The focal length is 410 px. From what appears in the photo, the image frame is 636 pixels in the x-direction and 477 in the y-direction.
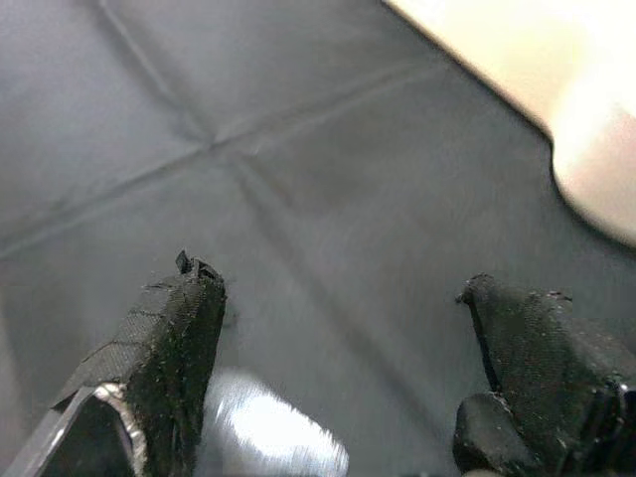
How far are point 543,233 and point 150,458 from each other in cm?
13.0

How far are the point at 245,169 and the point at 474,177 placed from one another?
9.0cm

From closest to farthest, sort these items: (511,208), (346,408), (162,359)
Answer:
(162,359)
(346,408)
(511,208)

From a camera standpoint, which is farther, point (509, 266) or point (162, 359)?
point (509, 266)

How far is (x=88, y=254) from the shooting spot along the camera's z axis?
146mm

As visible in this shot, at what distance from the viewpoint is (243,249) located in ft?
0.47

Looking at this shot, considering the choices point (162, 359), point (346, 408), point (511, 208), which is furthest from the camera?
point (511, 208)

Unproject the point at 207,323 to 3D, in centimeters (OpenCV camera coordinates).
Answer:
(-2.5, 1.9, 9.0)

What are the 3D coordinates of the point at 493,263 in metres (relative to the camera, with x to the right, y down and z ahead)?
(0.056, 0.008, 0.130)

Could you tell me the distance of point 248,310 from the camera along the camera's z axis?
0.414 feet

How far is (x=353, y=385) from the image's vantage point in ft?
0.36

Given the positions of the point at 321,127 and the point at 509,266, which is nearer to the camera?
the point at 509,266

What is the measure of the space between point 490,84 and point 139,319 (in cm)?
17.3

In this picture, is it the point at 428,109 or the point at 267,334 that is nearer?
the point at 267,334

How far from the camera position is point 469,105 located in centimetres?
17.5

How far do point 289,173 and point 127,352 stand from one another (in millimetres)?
110

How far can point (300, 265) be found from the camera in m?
0.14

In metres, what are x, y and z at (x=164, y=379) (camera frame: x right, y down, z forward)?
(-0.026, 0.024, 0.067)

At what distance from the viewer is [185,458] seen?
7.2 centimetres

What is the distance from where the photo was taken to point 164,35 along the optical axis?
0.725 ft

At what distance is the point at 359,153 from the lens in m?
0.17

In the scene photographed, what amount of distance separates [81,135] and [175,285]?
0.14 meters

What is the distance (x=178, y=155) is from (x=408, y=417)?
0.14 metres
